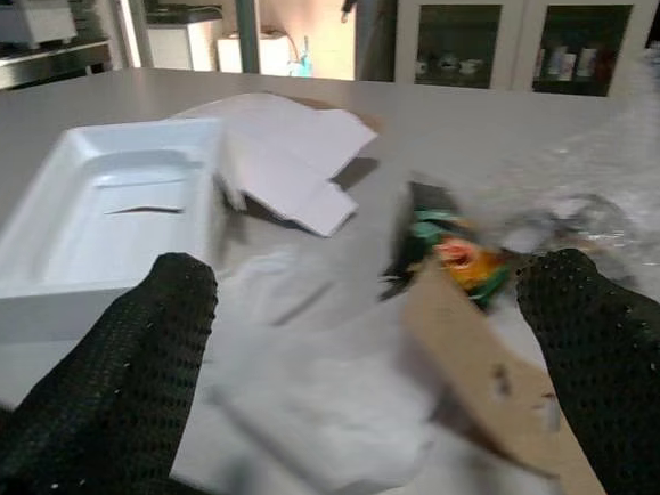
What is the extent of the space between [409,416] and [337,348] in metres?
0.040

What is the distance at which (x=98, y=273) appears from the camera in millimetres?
233

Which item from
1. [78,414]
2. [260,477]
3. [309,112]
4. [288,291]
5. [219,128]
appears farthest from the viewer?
[309,112]

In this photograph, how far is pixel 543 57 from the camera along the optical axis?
122.7 cm

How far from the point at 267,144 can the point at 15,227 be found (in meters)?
0.169

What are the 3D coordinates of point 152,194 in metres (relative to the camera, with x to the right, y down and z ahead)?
(-0.108, -0.032, 0.278)

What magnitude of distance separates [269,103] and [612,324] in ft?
1.168

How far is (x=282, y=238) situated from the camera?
27.4cm

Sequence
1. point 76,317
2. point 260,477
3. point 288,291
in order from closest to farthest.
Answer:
point 260,477, point 76,317, point 288,291

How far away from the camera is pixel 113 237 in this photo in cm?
25.5

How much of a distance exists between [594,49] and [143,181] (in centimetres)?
131.5

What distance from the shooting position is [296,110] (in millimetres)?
376

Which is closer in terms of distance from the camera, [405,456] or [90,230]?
[405,456]

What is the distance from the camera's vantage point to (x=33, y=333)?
0.190 metres

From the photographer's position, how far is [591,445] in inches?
3.06

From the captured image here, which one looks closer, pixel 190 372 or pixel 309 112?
pixel 190 372

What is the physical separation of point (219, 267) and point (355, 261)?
74mm

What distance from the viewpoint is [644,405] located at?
0.066 meters

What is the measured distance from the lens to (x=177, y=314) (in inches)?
3.12

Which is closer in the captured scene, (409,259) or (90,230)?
(409,259)

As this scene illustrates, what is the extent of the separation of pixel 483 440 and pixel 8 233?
8.96 inches

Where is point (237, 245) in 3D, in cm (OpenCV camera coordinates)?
(-5.3, -0.1, 26.6)

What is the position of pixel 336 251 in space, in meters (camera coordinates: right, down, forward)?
(0.004, 0.002, 0.264)
